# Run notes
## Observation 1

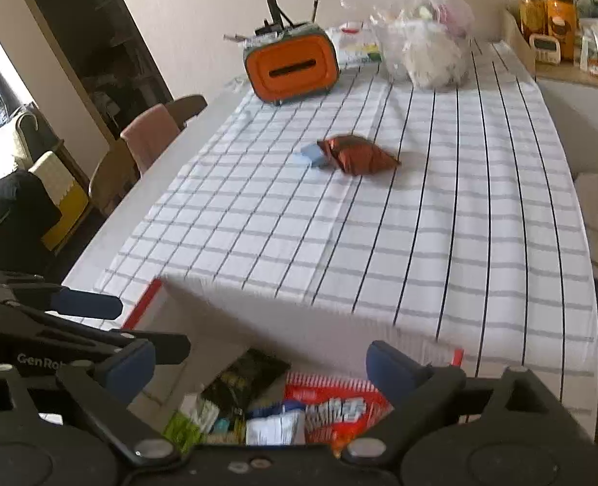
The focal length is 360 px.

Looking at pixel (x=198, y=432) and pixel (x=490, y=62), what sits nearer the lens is pixel (x=198, y=432).
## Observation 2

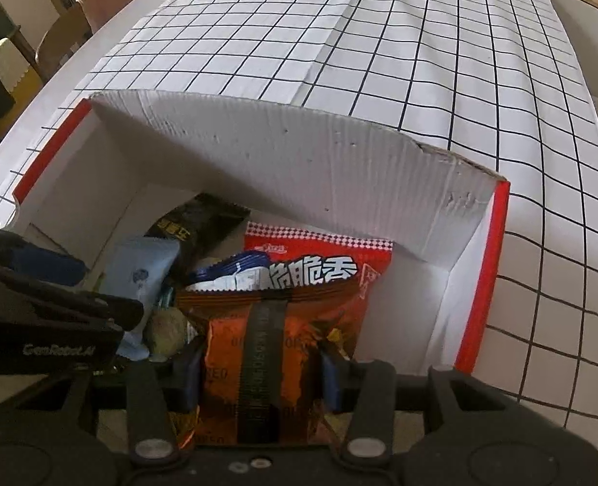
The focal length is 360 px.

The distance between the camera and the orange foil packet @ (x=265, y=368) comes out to 10.5cm.
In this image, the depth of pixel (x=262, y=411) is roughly 9.8cm.
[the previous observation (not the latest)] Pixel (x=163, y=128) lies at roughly 90.1cm from the camera.
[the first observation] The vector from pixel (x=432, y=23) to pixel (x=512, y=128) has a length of 25.1cm.
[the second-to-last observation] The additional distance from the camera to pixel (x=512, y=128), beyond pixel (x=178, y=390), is 16.5cm.
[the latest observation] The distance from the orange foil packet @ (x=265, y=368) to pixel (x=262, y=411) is 1.4cm.
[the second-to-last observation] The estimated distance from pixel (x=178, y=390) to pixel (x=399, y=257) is 29.3cm.
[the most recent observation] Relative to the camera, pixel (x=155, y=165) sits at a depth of 27.8cm.
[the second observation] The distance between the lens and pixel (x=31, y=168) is 19.4cm.
